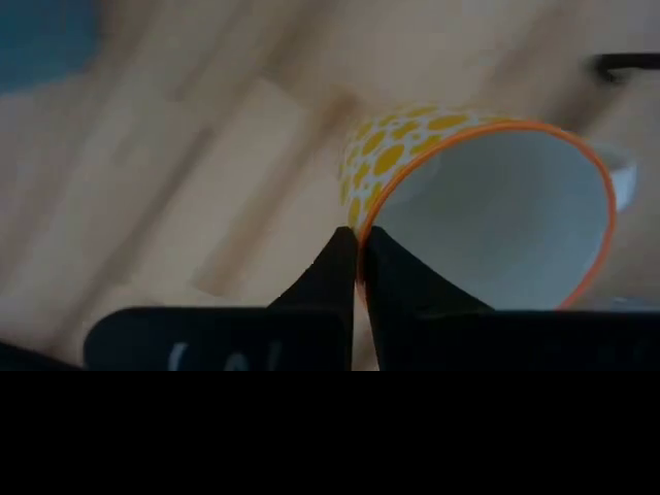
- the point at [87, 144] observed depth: 22.5 cm
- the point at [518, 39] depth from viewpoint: 23.1 cm
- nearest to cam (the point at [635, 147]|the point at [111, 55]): the point at [111, 55]
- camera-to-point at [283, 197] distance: 25.7 cm
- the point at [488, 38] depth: 22.9 cm
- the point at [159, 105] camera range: 22.1 cm
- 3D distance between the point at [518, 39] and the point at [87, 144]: 30.6 cm
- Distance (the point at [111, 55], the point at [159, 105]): 3.9 cm
